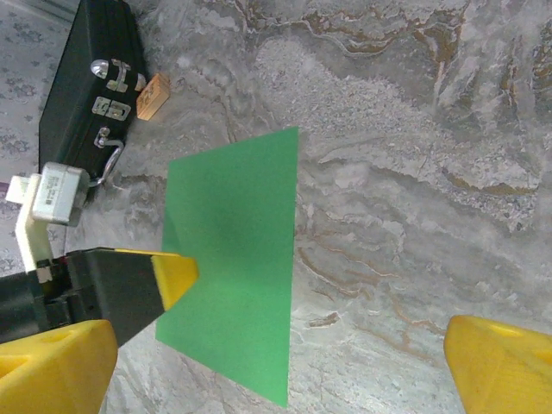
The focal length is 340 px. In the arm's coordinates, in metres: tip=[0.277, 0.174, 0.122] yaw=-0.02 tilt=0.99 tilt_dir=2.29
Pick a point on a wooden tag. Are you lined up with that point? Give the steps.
Wooden tag: at (153, 95)
Spot straight below the gripper: (434, 309)
Offset right in the picture ≈ -0.287 m
Offset up in the picture ≈ 0.236 m
Picture right, in the arm's axes = (cos(yaw), sin(yaw)) = (cos(-0.02), sin(-0.02)) = (1.000, -0.020)
Picture up, in the arm's axes = (-sin(yaw), cos(yaw)) = (0.020, 1.000)
Move = offset right × picture right + offset up × picture up = -0.287 × (1.000, -0.020) + 0.236 × (0.020, 1.000) = (-0.282, 0.242) m
Goal = tip + move = (0.277, 0.174) + (-0.282, 0.242) = (-0.005, 0.416) m
Length of the move = √((-0.282)² + 0.242²) = 0.372 m
Lined up (within 0.02 m)? 0.372 ≥ 0.02, so no
